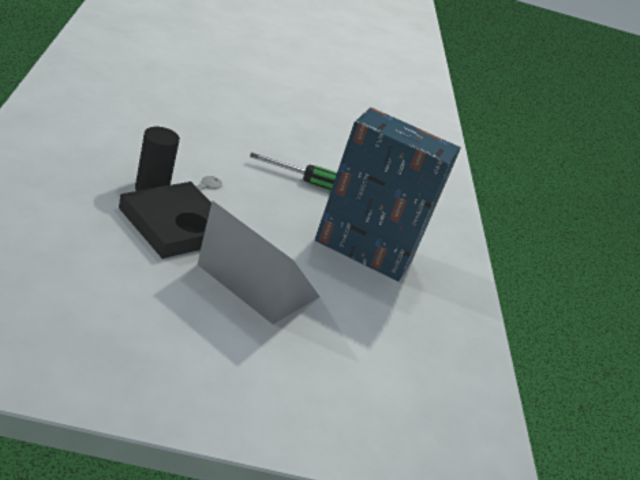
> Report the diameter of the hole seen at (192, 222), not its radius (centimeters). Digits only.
3.6
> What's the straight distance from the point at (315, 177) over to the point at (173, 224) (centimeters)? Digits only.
22.9
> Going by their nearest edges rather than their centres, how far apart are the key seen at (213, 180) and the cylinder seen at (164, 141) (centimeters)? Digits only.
2.2
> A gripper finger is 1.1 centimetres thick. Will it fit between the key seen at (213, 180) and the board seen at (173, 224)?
No
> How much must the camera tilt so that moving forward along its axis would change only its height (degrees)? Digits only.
56
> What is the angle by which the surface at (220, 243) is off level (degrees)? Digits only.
90
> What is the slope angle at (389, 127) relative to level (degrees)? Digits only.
0
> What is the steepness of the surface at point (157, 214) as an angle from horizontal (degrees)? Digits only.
0
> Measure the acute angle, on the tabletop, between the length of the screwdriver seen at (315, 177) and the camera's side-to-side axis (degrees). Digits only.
9
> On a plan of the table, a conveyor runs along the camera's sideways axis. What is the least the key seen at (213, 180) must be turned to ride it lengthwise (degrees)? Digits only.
50
